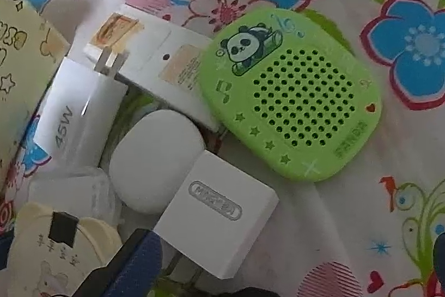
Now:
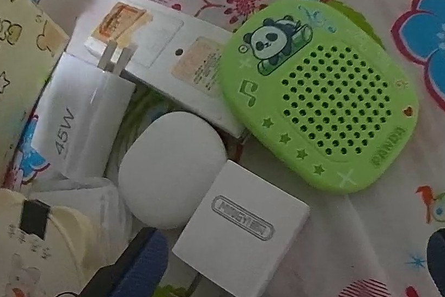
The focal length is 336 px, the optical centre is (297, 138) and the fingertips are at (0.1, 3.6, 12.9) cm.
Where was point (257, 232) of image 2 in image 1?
[227, 213]
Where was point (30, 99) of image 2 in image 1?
[33, 100]
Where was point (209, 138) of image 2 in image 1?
[190, 132]
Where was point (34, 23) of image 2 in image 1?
[38, 30]
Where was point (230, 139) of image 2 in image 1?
[208, 133]
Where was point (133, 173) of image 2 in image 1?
[121, 163]
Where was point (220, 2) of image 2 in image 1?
[206, 13]
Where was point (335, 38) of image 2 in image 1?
[303, 42]
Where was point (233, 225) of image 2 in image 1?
[206, 207]
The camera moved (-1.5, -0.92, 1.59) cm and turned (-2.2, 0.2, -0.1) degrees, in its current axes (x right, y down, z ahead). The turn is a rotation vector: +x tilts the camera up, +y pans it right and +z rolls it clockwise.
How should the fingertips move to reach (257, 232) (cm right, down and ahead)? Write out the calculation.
Same point in image 1: (227, 213)
Lens distortion: small
Without the rotation = (227, 213) rotated by (2.2, -0.2, 0.1) degrees = (226, 199)
Disparity in y = 199 - 232 = -33 px
Pixels from centre = 199 - 138 = 61 px
Depth = (focal length * move down - pixels from centre * move ahead) / disparity = (336 * (-0.92) - 61 * 1.59) / (-33) = (-309.12 - 96.99) / (-33) = -406.11 / (-33) = 12.3 cm
Right of the camera: about -1.5 cm
Down from the camera: about 3.6 cm
Offset = (right, down, depth) - fingertips = (-1.5, 3.6, 12.3) - (0.1, 3.6, 12.9) = (-1.6, 0.0, -0.6) cm
Would the fingertips close on that exact spot? yes
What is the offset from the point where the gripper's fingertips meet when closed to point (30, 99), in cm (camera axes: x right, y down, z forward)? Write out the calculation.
Same point in image 1: (33, 100)
Lens distortion: large, but it has little effect on this depth
Without the rotation = (33, 100) rotated by (2.2, -0.2, 0.1) degrees = (30, 86)
Disparity in y = 86 - 99 = -13 px
Pixels from centre = 86 - 138 = -52 px
Depth = (focal length * move down - pixels from centre * move ahead) / disparity = (336 * (-0.92) - (-52) * 1.59) / (-13) = (-309.12 - (-82.68)) / (-13) = -226.44 / (-13) = 17.4 cm
Right of the camera: about -18.1 cm
Down from the camera: about -2.6 cm
Offset = (right, down, depth) - fingertips = (-18.1, -2.6, 17.4) - (0.1, 3.6, 12.9) = (-18.2, -6.2, 4.5) cm
Would the fingertips close on that exact spot? no
